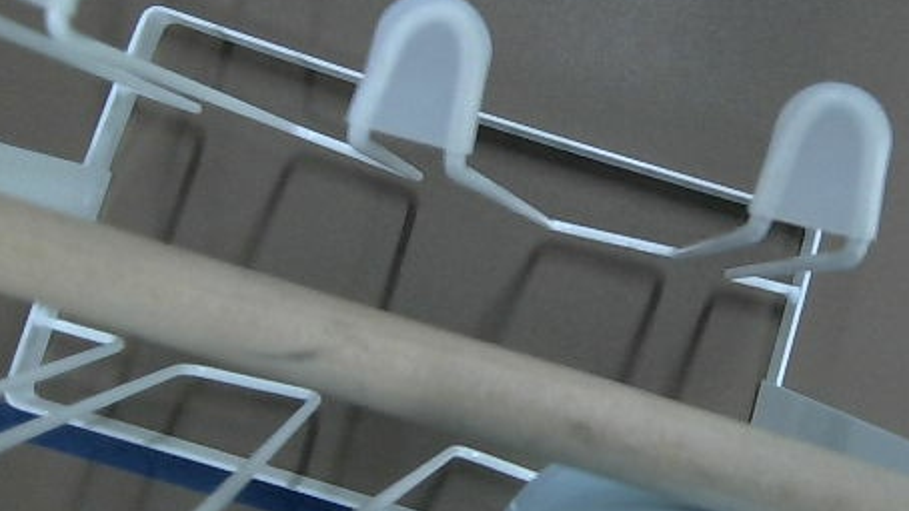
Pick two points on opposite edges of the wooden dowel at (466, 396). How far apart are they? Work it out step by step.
Real size ≈ 1.3 cm
Opposite edges: (455, 434), (482, 343)
Apparent size = √((482 - 455)² + (434 - 343)²) = 95 px
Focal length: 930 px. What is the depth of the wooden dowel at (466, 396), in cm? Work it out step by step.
Depth = focal length · real size / apparent size = 930 · 1.3 / 95 = 12.7 cm
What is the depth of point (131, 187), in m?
0.299
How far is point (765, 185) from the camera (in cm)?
15.4
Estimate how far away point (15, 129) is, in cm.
30.0
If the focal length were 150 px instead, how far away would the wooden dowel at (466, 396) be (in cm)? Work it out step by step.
Depth = focal length · real size / apparent size = 150 · 1.3 / 95 = 2.1 cm
